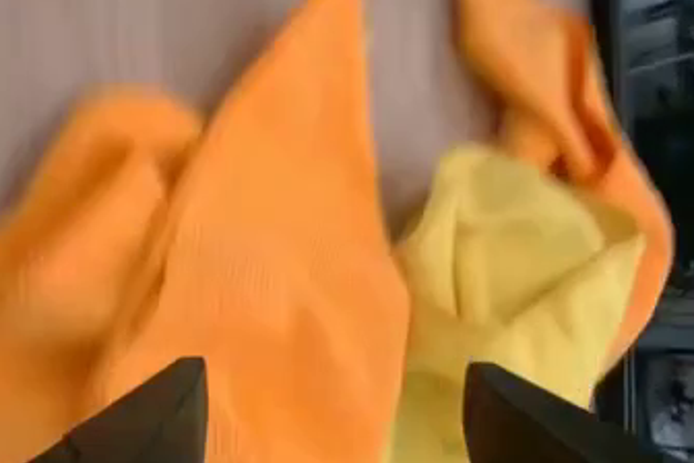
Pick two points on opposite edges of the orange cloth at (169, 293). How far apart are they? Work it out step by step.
True size ~ 13.3 cm
Endpoints: (23, 201), (387, 430)
Size in pixels = sqrt((387 - 23)**2 + (430 - 201)**2) = 430 px
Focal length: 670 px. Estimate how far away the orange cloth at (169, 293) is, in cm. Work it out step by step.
Distance from the camera = focal length * true size / size in pixels = 670 * 13.3 / 430 = 20.7 cm
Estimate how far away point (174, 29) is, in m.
0.223
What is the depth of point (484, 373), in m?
0.100
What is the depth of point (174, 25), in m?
0.224
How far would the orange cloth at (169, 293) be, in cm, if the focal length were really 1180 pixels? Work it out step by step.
Distance from the camera = focal length * true size / size in pixels = 1180 * 13.3 / 430 = 36.5 cm
